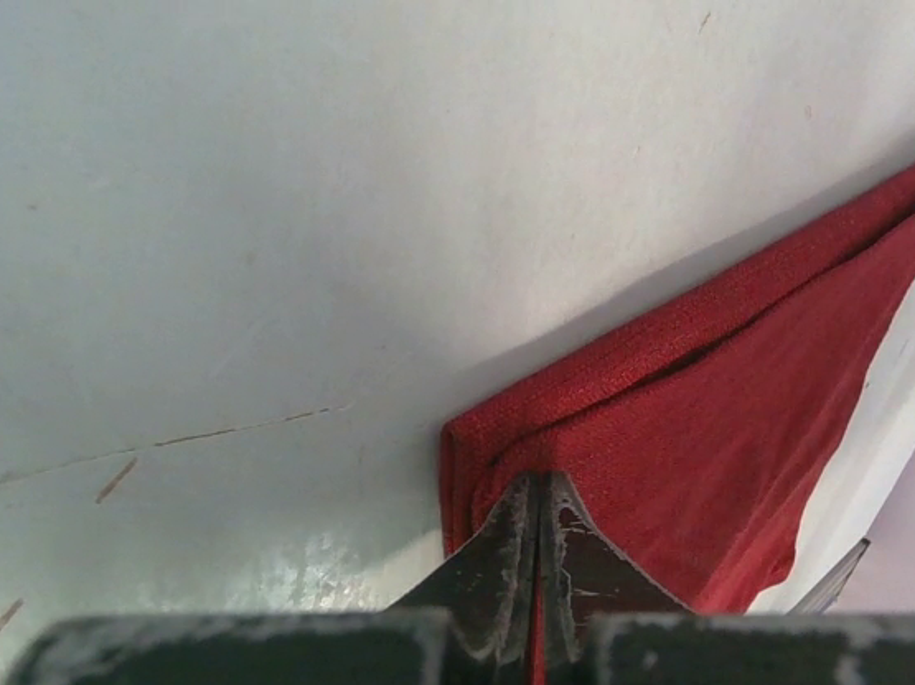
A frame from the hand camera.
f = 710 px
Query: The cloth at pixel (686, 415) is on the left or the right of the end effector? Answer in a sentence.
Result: For alignment with the cloth at pixel (686, 415), the direction of travel is right.
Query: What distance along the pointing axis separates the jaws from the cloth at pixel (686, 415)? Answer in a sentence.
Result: Along the gripper's pointing direction, the cloth at pixel (686, 415) lies ahead of the fingertips by 1.3 inches.
